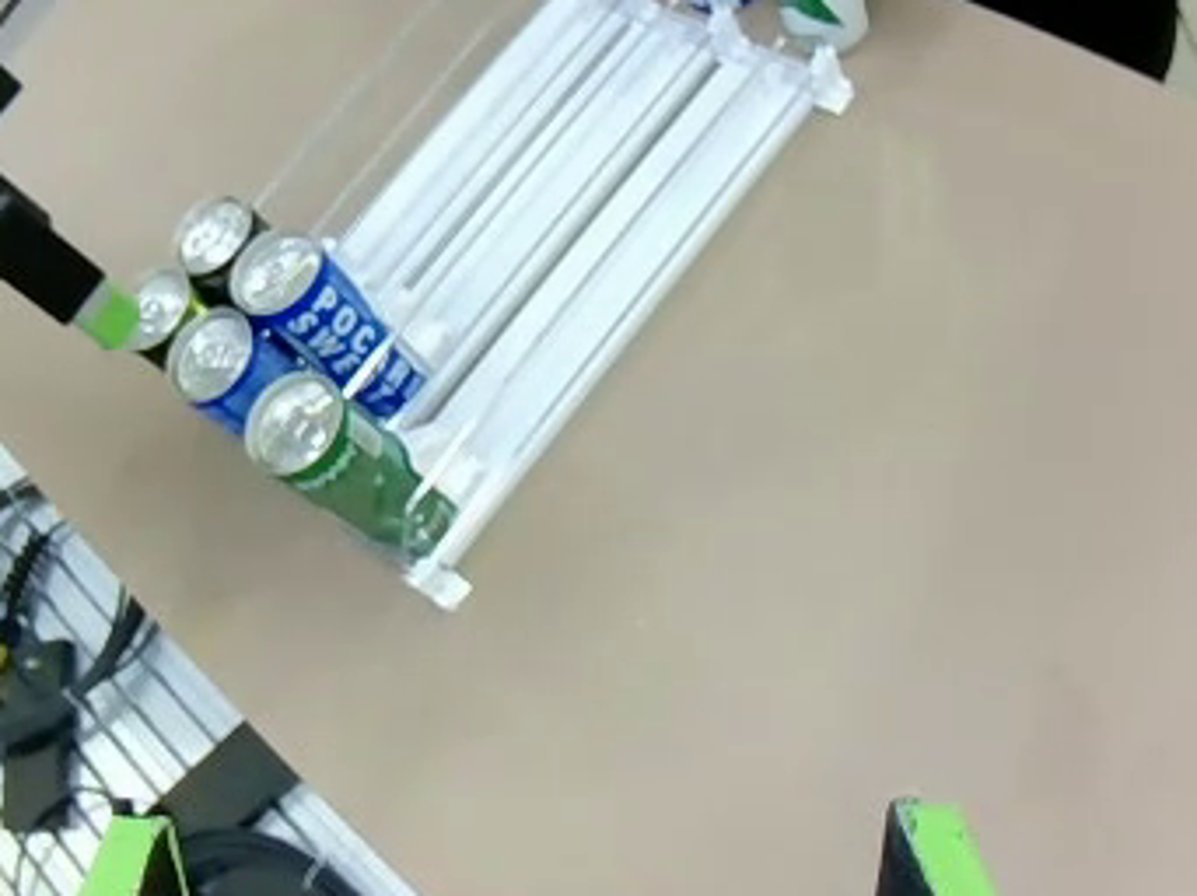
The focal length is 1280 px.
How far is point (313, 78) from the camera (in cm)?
89.4
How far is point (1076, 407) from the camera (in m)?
0.605
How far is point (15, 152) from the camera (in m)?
1.001
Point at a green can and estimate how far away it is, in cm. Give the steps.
Position in the image: (306, 439)
Edges: (323, 508), (379, 424)
Size in the image = sqrt((379 - 323)^2 + (508 - 424)^2) = 101 px
Actual size: about 4.9 cm
Depth = focal length * actual size / size in the image = 1280 * 4.9 / 101 = 62.1 cm
